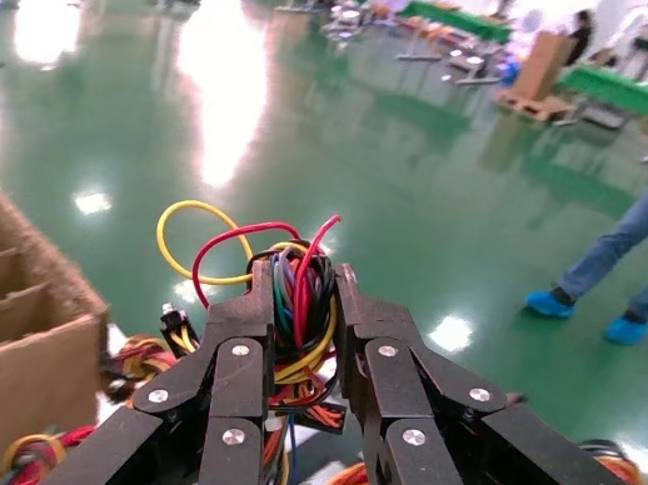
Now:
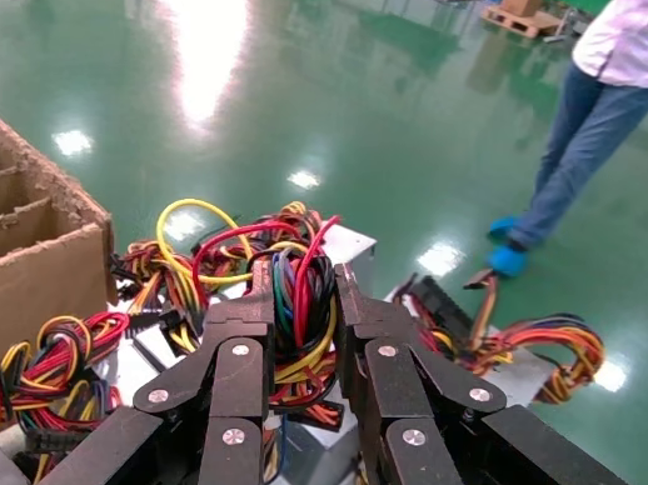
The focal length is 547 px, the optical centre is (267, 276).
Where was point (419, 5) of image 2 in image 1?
[433, 87]
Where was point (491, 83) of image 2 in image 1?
[503, 162]
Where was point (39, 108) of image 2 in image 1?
[61, 173]
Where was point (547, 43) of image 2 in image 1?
[558, 126]
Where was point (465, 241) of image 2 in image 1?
[480, 322]
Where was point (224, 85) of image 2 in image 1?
[241, 157]
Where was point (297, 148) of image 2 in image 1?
[311, 220]
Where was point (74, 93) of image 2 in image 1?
[95, 160]
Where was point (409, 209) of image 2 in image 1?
[422, 285]
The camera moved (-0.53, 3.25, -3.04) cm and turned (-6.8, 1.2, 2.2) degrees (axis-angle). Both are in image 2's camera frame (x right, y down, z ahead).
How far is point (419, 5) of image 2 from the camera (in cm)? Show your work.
In image 1: (433, 87)
Lens distortion: small
With the camera's turn undone = (433, 87) rotated by (6.8, -1.2, -2.2) degrees = (420, 6)
Disparity in x = 420 - 419 = 1 px, too small to triangulate
Depth by eye ≈ 577.6 cm
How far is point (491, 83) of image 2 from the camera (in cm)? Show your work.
In image 1: (503, 162)
Lens distortion: small
With the camera's turn undone = (503, 162) rotated by (6.8, -1.2, -2.2) degrees = (491, 84)
Disparity in y = 84 - 83 = 1 px, too small to triangulate
Depth by eye ≈ 440.2 cm
